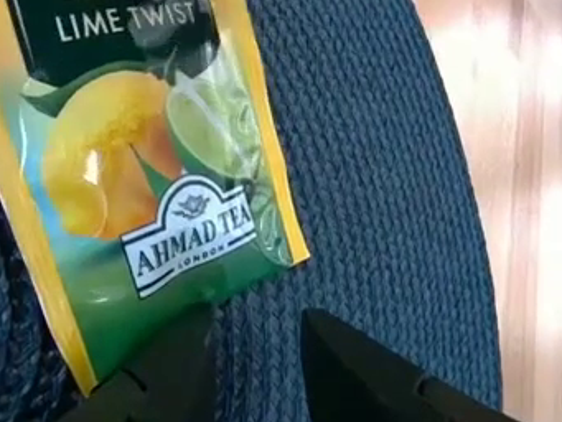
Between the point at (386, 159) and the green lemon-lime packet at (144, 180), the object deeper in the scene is the point at (386, 159).
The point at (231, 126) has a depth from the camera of 0.100 m.
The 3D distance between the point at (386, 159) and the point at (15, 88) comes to 0.095 m.
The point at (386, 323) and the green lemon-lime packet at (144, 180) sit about 0.073 m from each other.
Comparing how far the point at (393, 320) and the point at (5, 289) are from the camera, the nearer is the point at (5, 289).
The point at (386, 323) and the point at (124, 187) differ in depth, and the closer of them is the point at (124, 187).
